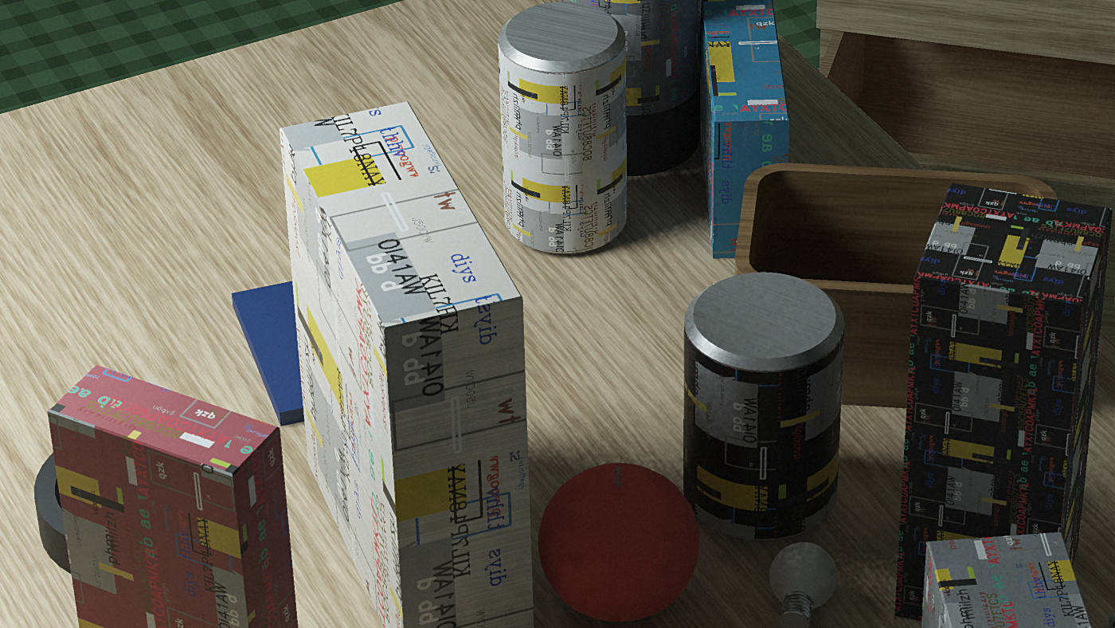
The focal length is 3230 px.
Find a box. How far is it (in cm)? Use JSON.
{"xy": [999, 374], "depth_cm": 138.9}
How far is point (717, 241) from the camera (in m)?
1.708
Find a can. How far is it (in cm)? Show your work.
Position in the image: (762, 406)
Opposite edges: (761, 541), (764, 273)
Span in pixels = √((764 − 761)² + (541 − 273)²) = 268 px
Physical span ≈ 12.7 cm
Distance = focal length × physical span ÷ span in pixels = 3230 × 12.7 ÷ 268 = 153.1 cm
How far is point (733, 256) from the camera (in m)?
1.715
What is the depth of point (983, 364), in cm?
138.9
